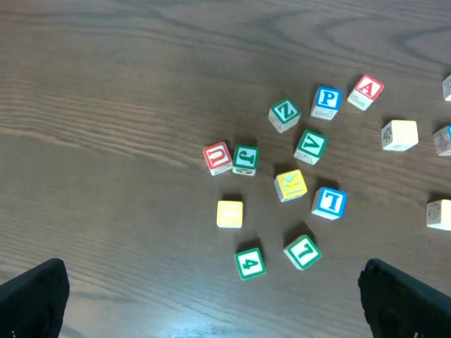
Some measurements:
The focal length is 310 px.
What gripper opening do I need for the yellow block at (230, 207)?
Roughly 0.031 m.
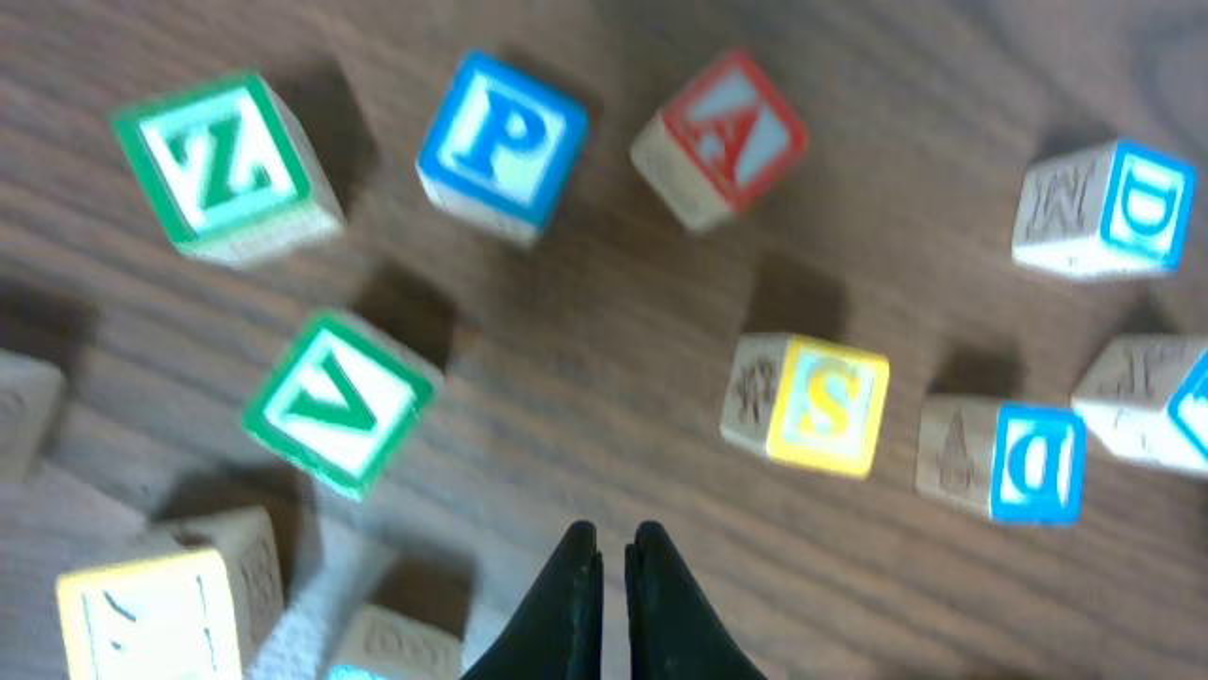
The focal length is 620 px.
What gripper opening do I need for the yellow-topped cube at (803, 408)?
Roughly 0.040 m.
